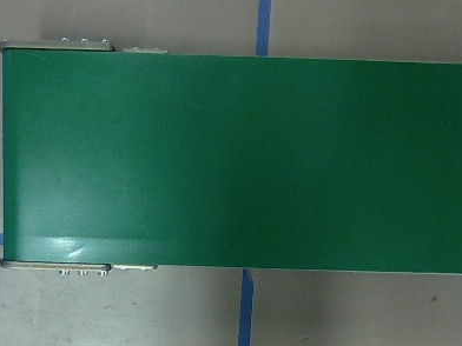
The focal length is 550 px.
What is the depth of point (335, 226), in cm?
39.5
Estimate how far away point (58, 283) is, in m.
0.47
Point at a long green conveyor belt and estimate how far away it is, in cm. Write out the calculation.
Pixel: (147, 160)
Endpoints: (280, 267), (286, 59)
Apparent size = sqrt((286 - 280)^2 + (267 - 59)^2) = 208 px
True size: about 14.8 cm
Depth = focal length * true size / apparent size = 550 * 14.8 / 208 = 39.1 cm
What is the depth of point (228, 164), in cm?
39.2
